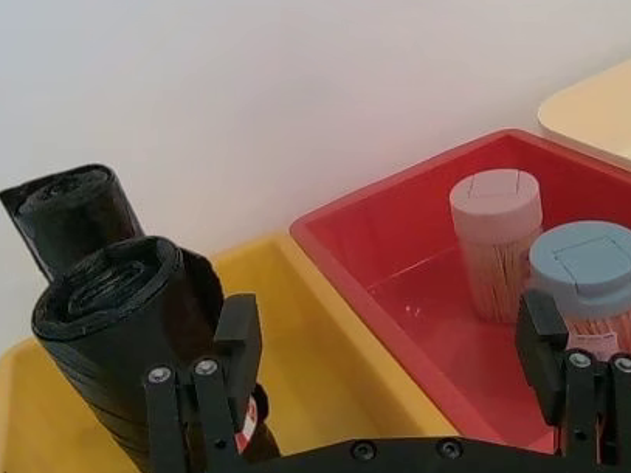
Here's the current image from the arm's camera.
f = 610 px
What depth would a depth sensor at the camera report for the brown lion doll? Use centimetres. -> Not in view
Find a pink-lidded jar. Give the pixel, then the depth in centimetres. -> x=492, y=241, 31.5 cm
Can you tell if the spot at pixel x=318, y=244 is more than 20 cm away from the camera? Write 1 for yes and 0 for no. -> 1
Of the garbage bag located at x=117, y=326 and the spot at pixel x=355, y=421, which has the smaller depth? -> The garbage bag located at x=117, y=326
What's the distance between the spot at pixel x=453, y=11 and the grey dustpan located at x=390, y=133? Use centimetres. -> Grey dustpan not visible
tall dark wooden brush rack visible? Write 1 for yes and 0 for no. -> 0
